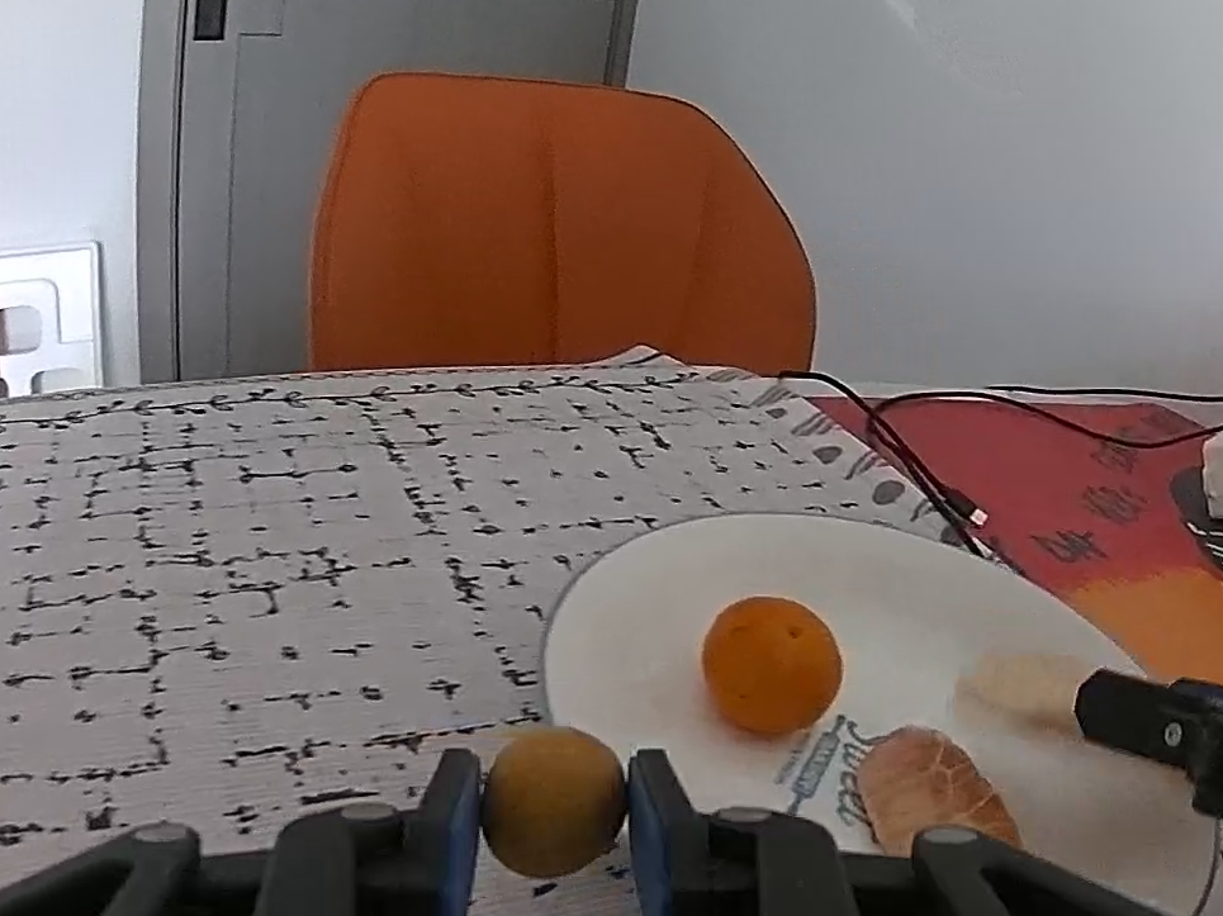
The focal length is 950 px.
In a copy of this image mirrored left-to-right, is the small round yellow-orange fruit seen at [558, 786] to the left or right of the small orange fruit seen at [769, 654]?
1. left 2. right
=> 2
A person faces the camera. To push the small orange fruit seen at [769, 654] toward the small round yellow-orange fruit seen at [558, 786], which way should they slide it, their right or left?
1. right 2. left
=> 1
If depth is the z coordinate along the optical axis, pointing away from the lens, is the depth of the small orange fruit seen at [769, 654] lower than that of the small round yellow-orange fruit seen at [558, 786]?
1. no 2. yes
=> 1
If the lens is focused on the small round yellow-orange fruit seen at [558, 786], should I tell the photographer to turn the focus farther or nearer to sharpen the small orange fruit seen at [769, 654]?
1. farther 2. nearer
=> 1
